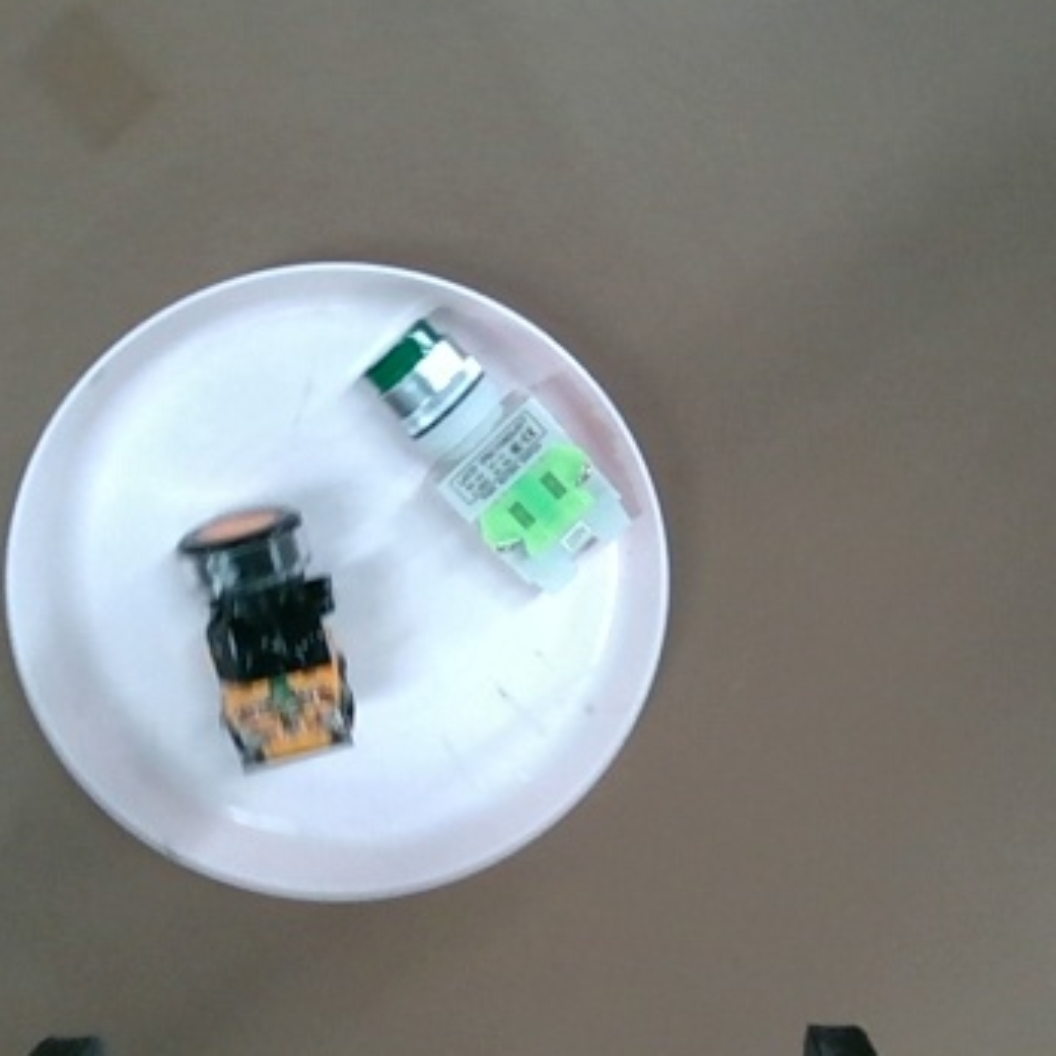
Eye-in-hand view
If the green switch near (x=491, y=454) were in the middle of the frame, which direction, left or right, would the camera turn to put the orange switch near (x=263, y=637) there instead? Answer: Left
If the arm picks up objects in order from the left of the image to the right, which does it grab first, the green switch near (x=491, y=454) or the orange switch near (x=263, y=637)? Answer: The orange switch
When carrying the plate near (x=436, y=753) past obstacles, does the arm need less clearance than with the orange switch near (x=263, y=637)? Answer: No
